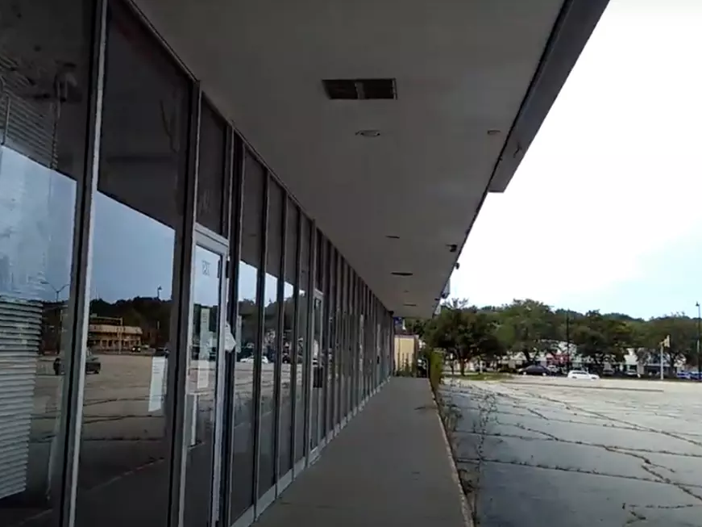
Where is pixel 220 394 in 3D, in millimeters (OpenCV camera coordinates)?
(-821, 820, 4789)

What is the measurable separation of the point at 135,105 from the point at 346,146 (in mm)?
2226

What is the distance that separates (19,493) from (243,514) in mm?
3143

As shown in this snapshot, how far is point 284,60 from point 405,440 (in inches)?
310

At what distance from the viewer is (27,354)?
2.52 meters

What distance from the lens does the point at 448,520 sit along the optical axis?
5.91 m

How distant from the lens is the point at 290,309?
298 inches

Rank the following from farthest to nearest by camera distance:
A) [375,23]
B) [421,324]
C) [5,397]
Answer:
[421,324] > [375,23] > [5,397]

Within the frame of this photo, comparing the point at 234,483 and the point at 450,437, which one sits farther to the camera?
the point at 450,437

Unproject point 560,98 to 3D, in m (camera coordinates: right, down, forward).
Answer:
(1.20, -0.95, 4.38)

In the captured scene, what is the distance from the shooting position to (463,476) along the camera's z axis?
8372 millimetres

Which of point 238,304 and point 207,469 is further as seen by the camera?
point 238,304

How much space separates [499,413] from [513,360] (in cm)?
4717

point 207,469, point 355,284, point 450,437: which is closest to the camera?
point 207,469

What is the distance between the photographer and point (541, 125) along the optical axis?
188 inches

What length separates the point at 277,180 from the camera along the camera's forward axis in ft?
21.6

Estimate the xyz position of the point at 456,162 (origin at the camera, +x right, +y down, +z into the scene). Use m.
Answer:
(0.80, -0.76, 5.79)

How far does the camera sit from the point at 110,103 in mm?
3137

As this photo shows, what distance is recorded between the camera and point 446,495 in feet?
22.8

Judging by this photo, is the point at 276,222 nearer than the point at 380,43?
No

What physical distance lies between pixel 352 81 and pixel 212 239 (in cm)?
128

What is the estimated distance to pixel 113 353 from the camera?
3.25m

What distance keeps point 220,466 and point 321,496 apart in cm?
205
